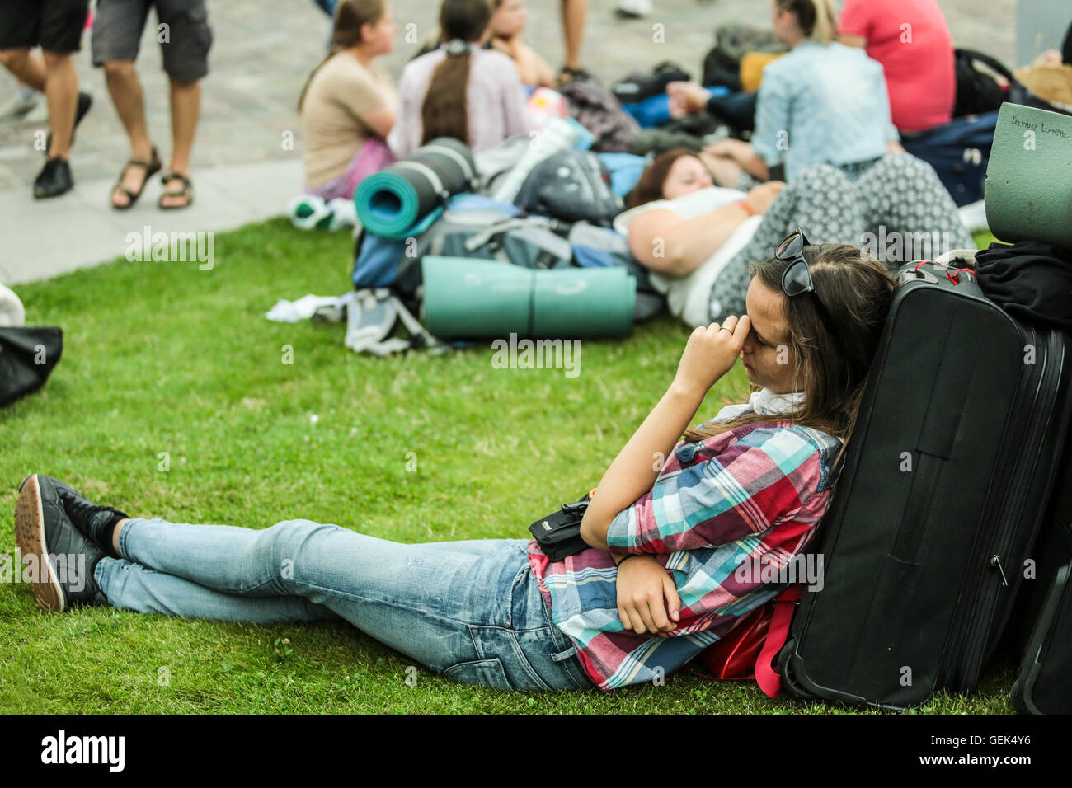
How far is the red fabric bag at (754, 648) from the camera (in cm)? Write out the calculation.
Opposite edges: (797, 584), (772, 697)
Actual span ≈ 27.7 cm
Span in pixels = √((797 - 772)² + (697 - 584)²) = 116 px
Focal length ≈ 1070 px
Distance = focal length × actual span / span in pixels = 1070 × 27.7 / 116 = 255.5 cm
